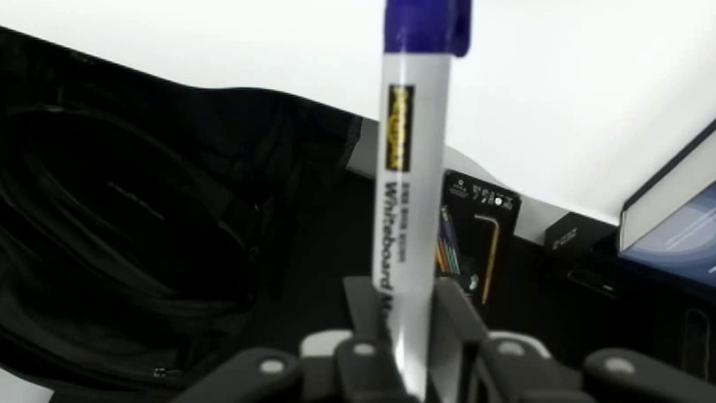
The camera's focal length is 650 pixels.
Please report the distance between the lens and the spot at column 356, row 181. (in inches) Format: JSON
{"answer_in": 32.9}
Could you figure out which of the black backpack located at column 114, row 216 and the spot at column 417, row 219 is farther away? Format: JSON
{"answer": "black backpack located at column 114, row 216"}
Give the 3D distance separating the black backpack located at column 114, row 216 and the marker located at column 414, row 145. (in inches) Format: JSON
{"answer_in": 17.3}
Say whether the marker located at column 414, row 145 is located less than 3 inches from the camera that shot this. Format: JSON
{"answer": false}
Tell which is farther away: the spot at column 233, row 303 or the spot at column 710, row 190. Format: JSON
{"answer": "spot at column 233, row 303"}
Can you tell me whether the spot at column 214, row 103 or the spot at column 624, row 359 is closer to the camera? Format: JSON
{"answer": "spot at column 624, row 359"}
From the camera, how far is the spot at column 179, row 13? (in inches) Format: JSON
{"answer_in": 16.5}
